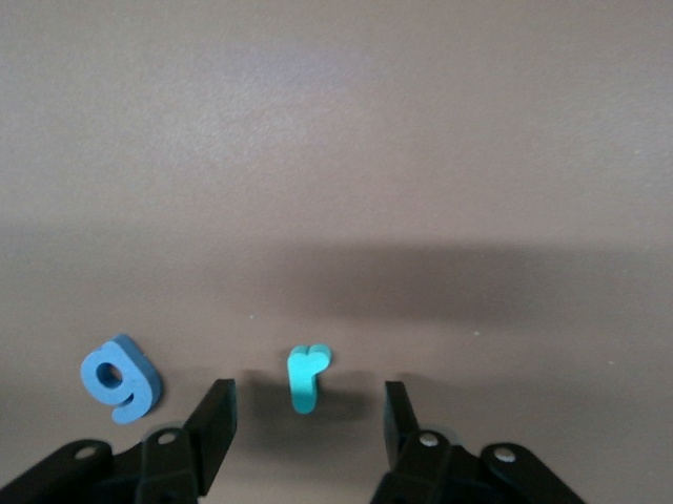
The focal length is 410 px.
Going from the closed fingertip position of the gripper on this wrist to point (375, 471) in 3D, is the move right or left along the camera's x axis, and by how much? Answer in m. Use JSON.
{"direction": "right", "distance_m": 0.027}

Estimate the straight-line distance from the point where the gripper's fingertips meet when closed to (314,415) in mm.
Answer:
10

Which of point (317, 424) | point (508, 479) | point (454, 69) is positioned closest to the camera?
point (508, 479)

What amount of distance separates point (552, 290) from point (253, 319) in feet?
0.390

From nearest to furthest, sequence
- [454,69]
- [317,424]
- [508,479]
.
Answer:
[508,479], [454,69], [317,424]

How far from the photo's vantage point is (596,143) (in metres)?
0.150

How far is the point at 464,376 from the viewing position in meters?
0.165

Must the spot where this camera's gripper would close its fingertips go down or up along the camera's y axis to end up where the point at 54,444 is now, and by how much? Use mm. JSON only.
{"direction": "down", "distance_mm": 24}

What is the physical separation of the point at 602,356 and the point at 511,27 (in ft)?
0.430

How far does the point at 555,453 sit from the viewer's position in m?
0.167

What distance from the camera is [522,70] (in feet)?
0.485

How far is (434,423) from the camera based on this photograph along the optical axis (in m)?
0.168

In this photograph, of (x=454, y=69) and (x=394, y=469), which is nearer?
(x=394, y=469)

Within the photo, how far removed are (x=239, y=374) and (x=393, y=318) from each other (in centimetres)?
6.8

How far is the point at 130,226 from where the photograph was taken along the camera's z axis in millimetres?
162

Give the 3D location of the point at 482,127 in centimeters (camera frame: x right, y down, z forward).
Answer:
(5.3, -4.7, 15.1)

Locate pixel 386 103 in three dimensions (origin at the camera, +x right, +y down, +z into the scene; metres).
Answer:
(0.018, -0.056, 0.152)

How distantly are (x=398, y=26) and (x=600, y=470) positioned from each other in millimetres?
195

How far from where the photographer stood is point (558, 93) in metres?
0.148

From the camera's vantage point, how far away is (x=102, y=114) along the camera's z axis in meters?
0.156

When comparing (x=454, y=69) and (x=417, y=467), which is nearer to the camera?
(x=417, y=467)

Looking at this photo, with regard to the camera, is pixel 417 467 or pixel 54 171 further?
pixel 54 171

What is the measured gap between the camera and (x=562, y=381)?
0.163m

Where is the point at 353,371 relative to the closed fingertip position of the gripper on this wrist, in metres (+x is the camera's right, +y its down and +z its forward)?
(0.017, -0.012, 0.002)

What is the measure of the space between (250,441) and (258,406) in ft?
0.054

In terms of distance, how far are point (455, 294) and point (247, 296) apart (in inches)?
3.26

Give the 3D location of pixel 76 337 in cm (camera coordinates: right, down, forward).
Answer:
(-11.0, 3.5, 16.9)
